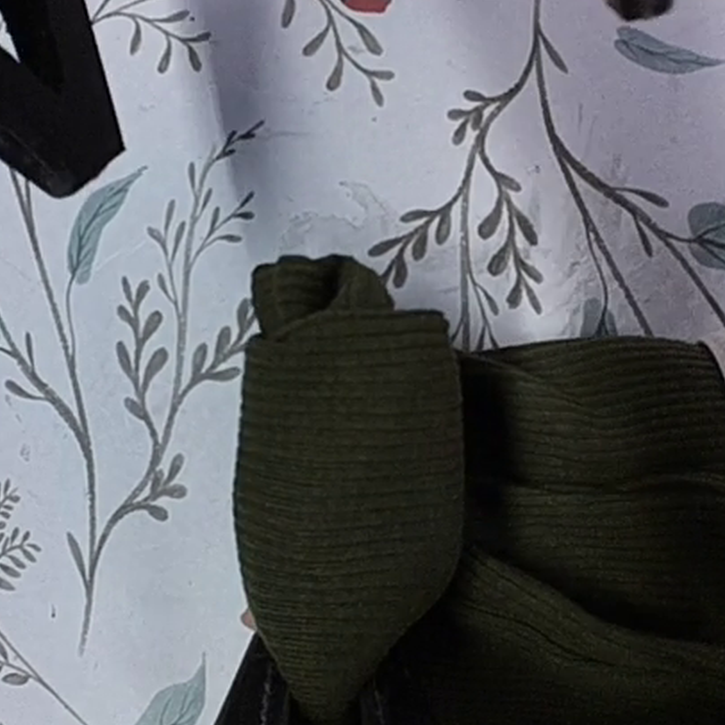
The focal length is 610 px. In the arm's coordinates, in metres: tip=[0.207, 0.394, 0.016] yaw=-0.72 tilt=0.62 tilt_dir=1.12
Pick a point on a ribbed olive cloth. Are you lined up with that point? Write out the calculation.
Ribbed olive cloth: pixel (349, 456)
Going straight down, the gripper lands at: (327, 651)
Offset right in the image ≈ 0.008 m
Offset up in the image ≈ 0.035 m
Image right, in the arm's axes = (cos(yaw), sin(yaw)) = (cos(-0.72), sin(-0.72)) = (0.752, -0.659)
Image up, in the arm's axes = (-sin(yaw), cos(yaw)) = (0.659, 0.752)
Move = offset right · image right + offset up · image up = 0.008 · (0.752, -0.659) + 0.035 · (0.659, 0.752) = (0.029, 0.021) m
New position = tip + move = (0.207, 0.394) + (0.029, 0.021) = (0.236, 0.415) m
Distance to move = √(0.029² + 0.021²) = 0.036 m
Lined up (within 0.02 m)? 0.036 ≥ 0.02, so no
